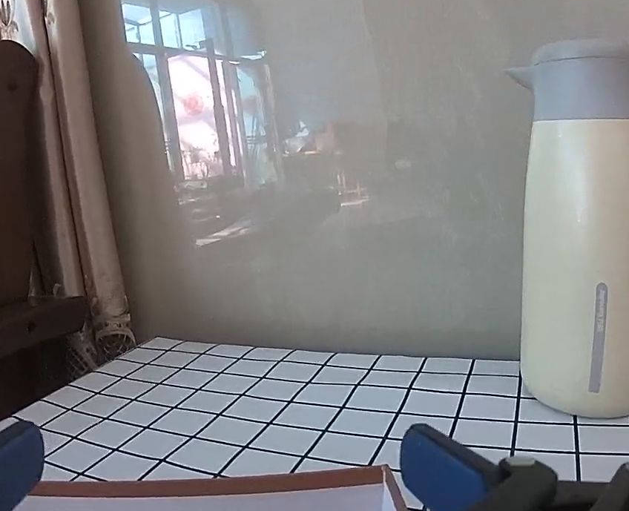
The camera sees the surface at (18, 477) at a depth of 9.8 cm.
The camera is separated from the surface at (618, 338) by 34.4 cm.
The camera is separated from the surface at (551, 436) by 35.3 cm.
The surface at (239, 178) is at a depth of 60.2 cm.
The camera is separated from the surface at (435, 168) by 52.1 cm.
